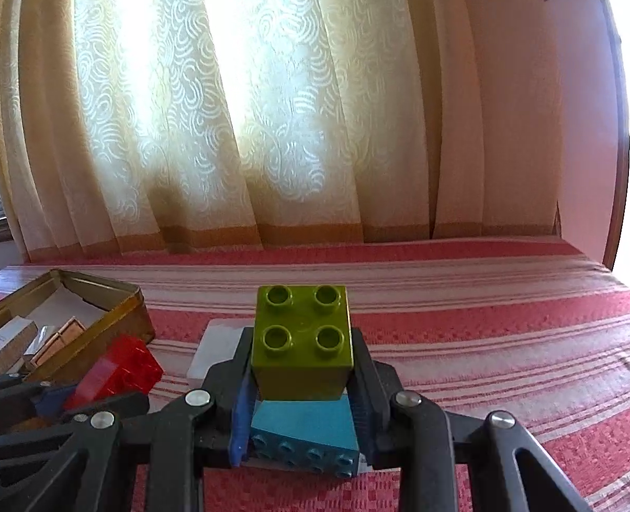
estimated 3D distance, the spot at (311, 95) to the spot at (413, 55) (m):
0.148
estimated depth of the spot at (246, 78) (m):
0.385
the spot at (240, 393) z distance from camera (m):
0.081
